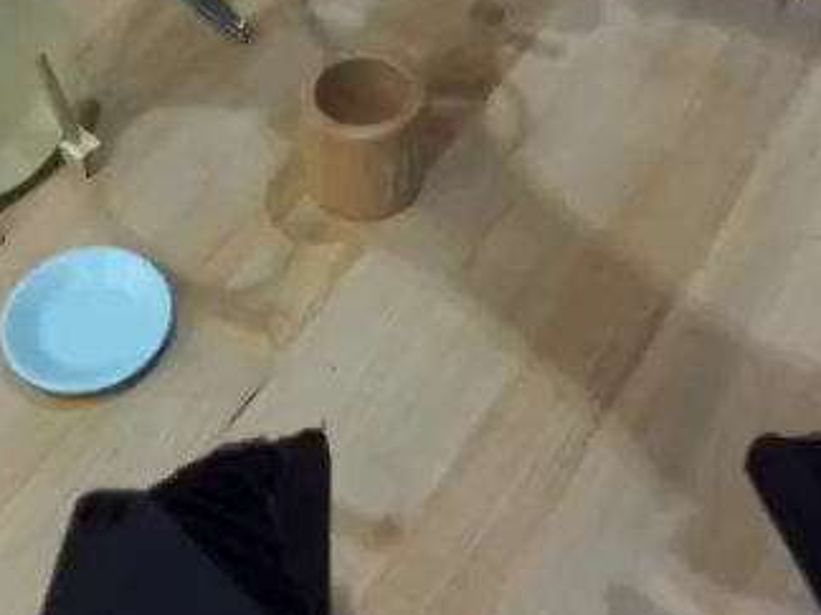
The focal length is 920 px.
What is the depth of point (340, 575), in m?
0.369
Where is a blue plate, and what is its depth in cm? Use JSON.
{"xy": [89, 302], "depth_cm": 43.5}
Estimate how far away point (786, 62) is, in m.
0.497
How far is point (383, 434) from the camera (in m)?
0.399
